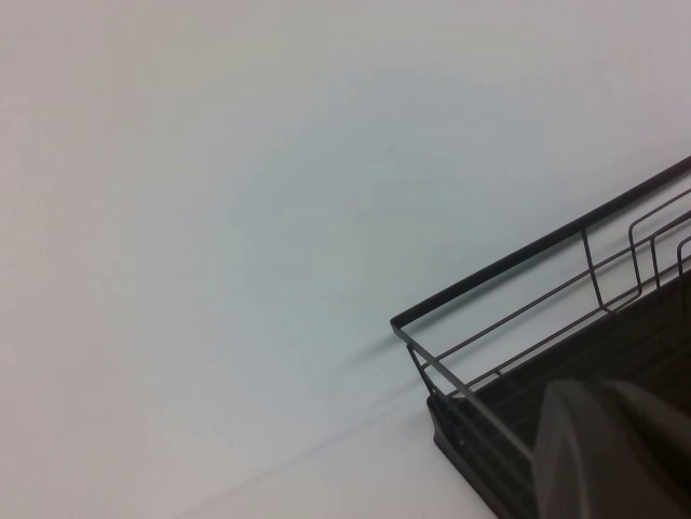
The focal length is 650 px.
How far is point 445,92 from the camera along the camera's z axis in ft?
1.69

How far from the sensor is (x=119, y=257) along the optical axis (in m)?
0.49

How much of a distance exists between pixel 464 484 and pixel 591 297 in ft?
0.71

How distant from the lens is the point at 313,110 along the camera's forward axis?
1.603 feet

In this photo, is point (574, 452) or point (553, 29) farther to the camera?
point (553, 29)

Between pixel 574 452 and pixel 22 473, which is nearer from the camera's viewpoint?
pixel 574 452

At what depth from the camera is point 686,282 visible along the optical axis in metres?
0.63

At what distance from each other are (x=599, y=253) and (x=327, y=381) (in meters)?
0.27

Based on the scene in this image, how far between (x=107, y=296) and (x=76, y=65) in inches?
6.54

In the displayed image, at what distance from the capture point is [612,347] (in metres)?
0.59

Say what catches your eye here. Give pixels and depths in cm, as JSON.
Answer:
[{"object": "rack", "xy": [475, 292], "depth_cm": 57.9}]

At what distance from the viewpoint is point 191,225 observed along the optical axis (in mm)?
492

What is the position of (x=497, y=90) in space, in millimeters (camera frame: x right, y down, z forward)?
(124, -147, 527)

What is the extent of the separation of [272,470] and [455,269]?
0.809 ft

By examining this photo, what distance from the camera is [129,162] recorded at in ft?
1.52

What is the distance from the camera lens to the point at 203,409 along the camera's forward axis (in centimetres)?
55.9

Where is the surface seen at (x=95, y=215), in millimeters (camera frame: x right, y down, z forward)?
(-175, -42, 469)

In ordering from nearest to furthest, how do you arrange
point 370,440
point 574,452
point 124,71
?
point 574,452
point 124,71
point 370,440
